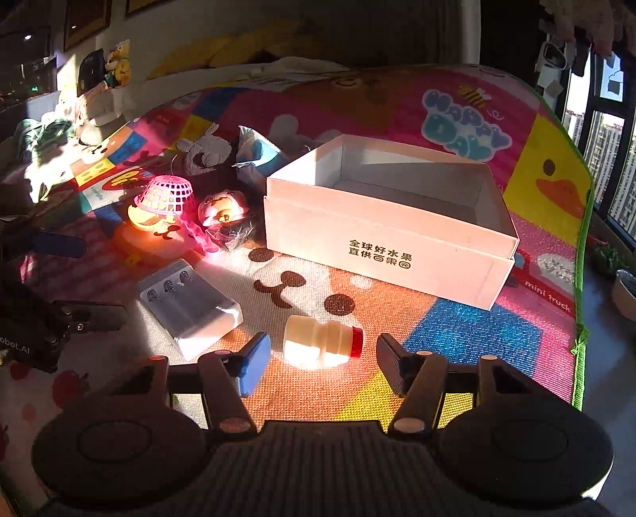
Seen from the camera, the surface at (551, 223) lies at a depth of 0.314 meters.
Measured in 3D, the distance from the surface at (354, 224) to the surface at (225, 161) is 0.195 meters.
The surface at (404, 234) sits 0.201 meters from the camera.
